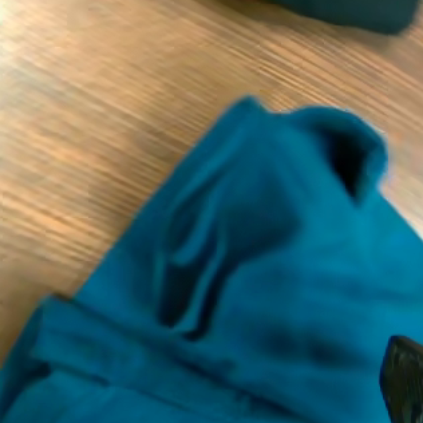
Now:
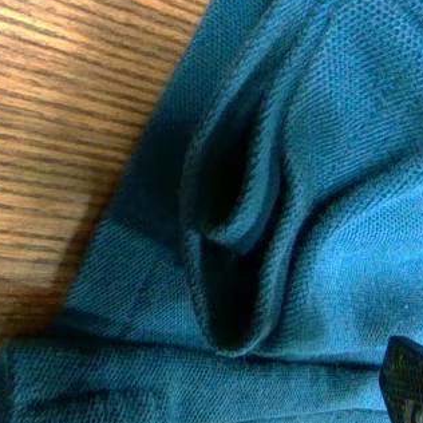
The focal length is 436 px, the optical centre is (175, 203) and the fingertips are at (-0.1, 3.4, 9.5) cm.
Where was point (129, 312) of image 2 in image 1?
[116, 299]
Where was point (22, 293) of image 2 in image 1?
[60, 274]
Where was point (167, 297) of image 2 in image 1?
[138, 296]
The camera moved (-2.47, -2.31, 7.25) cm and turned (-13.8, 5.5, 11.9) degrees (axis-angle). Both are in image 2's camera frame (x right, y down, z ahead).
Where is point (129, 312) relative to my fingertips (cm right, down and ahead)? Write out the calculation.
In image 1: (116, 299)
Lens distortion: small
With the camera's turn undone = (116, 299) rotated by (13.8, -5.5, -11.9) degrees = (85, 208)
Disparity in y = 208 - 312 = -104 px
Pixels from centre = 208 - 203 = 5 px
Depth = (focal length * move down - pixels from centre * move ahead) / disparity = (436 * (-2.31) - 5 * 7.25) / (-104) = (-1007.16 - 36.25) / (-104) = -1043.41 / (-104) = 10.0 cm
Right of the camera = (x - centre x) * depth / focal length = (129 - 175) * 10.0 / 436 = -1.1 cm
Down from the camera = (y - centre y) * depth / focal length = (312 - 203) * 10.0 / 436 = 2.5 cm
Offset = (right, down, depth) - fingertips = (-1.1, 2.5, 10.0) - (-0.1, 3.4, 9.5) = (-1.0, -0.9, 0.5) cm
Is that point where the fingertips would close? maybe
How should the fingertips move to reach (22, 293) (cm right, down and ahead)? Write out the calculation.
In image 1: (60, 274)
Lens distortion: small
With the camera's turn undone = (60, 274) rotated by (13.8, -5.5, -11.9) degrees = (23, 196)
Disparity in y = 196 - 293 = -97 px
Pixels from centre = 196 - 203 = -7 px
Depth = (focal length * move down - pixels from centre * move ahead) / disparity = (436 * (-2.31) - (-7) * 7.25) / (-97) = (-1007.16 - (-50.75)) / (-97) = -956.41 / (-97) = 9.9 cm
Right of the camera = (x - centre x) * depth / focal length = (22 - 175) * 9.9 / 436 = -3.5 cm
Down from the camera = (y - centre y) * depth / focal length = (293 - 203) * 9.9 / 436 = 2.0 cm
Offset = (right, down, depth) - fingertips = (-3.5, 2.0, 9.9) - (-0.1, 3.4, 9.5) = (-3.4, -1.4, 0.4) cm
Is that point where the fingertips would close? maybe
